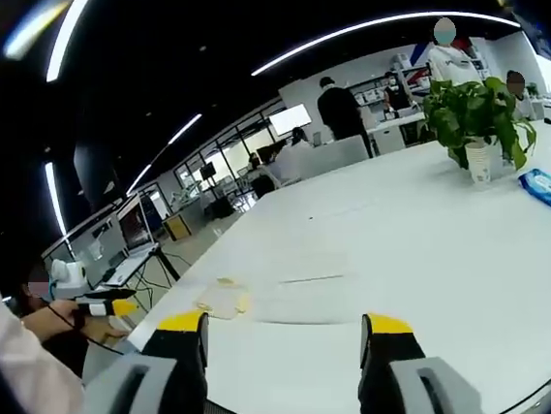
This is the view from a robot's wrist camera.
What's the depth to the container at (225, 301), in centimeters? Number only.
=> 45.0
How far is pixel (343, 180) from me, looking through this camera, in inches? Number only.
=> 36.0
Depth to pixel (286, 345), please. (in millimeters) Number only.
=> 264
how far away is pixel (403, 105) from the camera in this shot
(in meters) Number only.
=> 2.988
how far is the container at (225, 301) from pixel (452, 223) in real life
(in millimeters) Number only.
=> 550
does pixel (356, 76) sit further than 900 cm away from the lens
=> no
